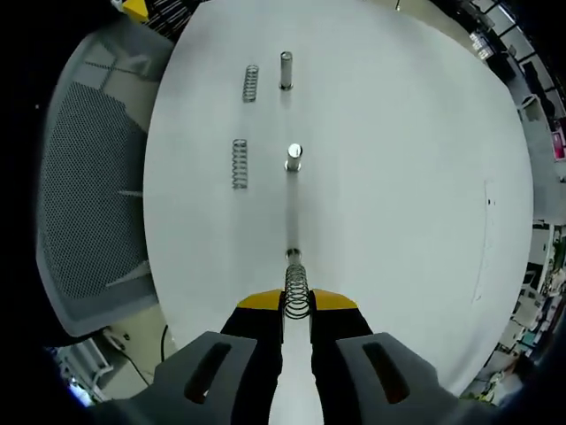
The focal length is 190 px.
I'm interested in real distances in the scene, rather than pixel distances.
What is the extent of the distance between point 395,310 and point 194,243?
10.81 inches

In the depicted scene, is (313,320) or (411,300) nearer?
(313,320)

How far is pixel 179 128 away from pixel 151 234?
0.138 m

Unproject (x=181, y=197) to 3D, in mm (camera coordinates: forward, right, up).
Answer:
(191, -126, 16)

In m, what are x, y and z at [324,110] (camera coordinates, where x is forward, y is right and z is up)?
(0.196, 0.039, 0.117)

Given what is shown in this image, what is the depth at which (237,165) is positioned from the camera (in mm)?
193

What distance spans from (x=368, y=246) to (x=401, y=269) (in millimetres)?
64

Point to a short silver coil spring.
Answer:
(298,289)

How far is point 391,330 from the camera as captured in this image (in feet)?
0.667

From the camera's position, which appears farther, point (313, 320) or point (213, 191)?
point (213, 191)

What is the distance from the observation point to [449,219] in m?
0.205

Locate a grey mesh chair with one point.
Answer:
[87,176]

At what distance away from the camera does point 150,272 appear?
19.6 centimetres

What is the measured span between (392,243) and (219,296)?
21.5 centimetres

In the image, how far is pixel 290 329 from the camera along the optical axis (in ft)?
0.647

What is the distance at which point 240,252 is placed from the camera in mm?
194

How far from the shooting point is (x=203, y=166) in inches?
7.55

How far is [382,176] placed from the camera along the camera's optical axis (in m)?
0.199

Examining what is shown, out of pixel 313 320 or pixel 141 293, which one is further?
pixel 141 293
